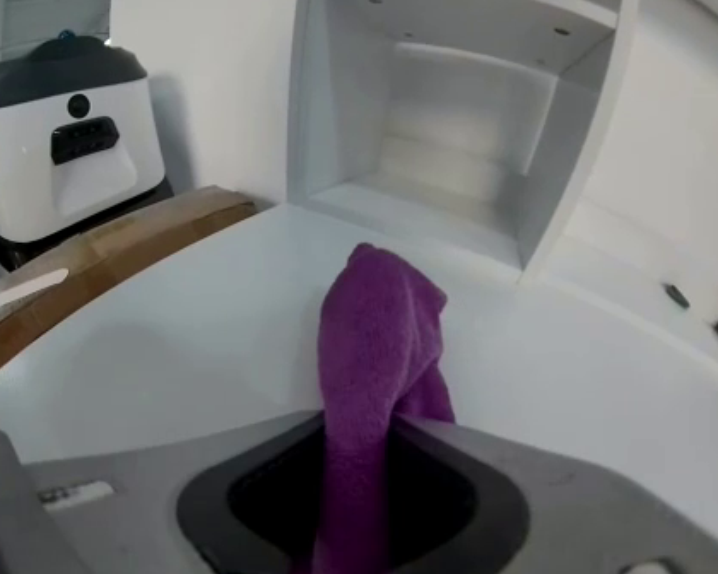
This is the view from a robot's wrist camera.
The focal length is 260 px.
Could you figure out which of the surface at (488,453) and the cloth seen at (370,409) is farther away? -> the cloth seen at (370,409)
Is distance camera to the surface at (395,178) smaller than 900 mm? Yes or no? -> yes
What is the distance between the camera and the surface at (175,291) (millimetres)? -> 166 mm
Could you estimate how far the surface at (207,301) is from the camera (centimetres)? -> 16.4 cm
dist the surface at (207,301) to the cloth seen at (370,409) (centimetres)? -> 13.5 cm
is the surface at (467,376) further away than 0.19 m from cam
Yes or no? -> no
